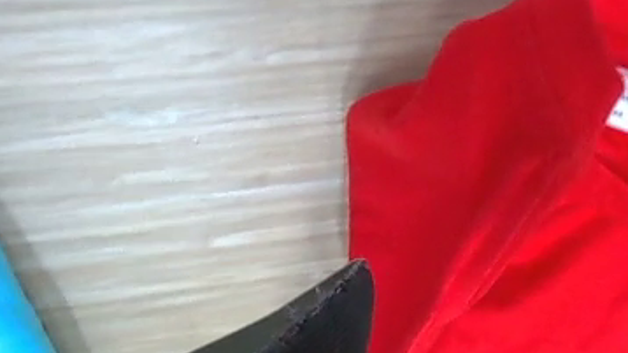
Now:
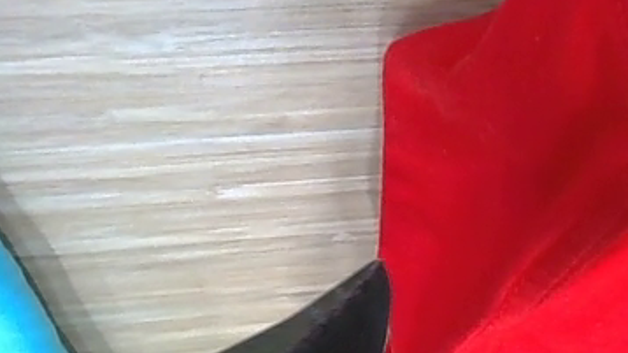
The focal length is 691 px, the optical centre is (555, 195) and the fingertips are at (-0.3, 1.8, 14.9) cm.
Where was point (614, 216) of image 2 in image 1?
[523, 217]
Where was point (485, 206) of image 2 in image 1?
[430, 222]
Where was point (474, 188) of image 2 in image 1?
[421, 209]
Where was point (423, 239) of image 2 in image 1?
[384, 260]
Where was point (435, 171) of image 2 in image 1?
[391, 203]
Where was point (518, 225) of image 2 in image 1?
[455, 231]
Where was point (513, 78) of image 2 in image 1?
[445, 119]
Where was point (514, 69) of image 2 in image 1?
[446, 112]
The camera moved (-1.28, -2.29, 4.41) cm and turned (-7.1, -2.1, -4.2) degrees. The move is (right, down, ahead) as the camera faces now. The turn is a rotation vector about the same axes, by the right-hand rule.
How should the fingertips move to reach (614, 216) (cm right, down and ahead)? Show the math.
In image 1: (523, 217)
Lens distortion: small
Corrected for the turn = (523, 217) rotated by (7.1, 2.1, 4.2) degrees = (550, 130)
Shift in y = 130 - 216 = -86 px
Pixels from centre = 130 - 195 = -65 px
Depth = (focal length * move down - pixels from centre * move ahead) / shift = (691 * (-2.29) - (-65) * 4.41) / (-86) = (-1582.39 - (-286.65)) / (-86) = -1295.74 / (-86) = 15.1 cm
Right of the camera = (x - centre x) * depth / focal length = (614 - 555) * 15.1 / 691 = 1.3 cm
Down from the camera = (y - centre y) * depth / focal length = (216 - 195) * 15.1 / 691 = 0.5 cm
From the fingertips = (right, down, depth) - fingertips = (1.3, 0.5, 15.1) - (-0.3, 1.8, 14.9) = (1.6, -1.3, 0.2) cm
Would the fingertips close on that exact spot? maybe
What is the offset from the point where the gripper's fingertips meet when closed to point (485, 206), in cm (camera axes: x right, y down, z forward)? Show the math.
In image 1: (430, 222)
Lens distortion: small
Corrected for the turn = (430, 222) rotated by (7.1, 2.1, 4.2) degrees = (457, 128)
Shift in y = 128 - 206 = -78 px
Pixels from centre = 128 - 195 = -67 px
Depth = (focal length * move down - pixels from centre * move ahead) / shift = (691 * (-2.29) - (-67) * 4.41) / (-78) = (-1582.39 - (-295.47)) / (-78) = -1286.92 / (-78) = 16.5 cm
Right of the camera = (x - centre x) * depth / focal length = (485 - 555) * 16.5 / 691 = -1.7 cm
Down from the camera = (y - centre y) * depth / focal length = (206 - 195) * 16.5 / 691 = 0.3 cm
From the fingertips = (right, down, depth) - fingertips = (-1.7, 0.3, 16.5) - (-0.3, 1.8, 14.9) = (-1.4, -1.5, 1.6) cm
Would the fingertips close on that exact spot? no
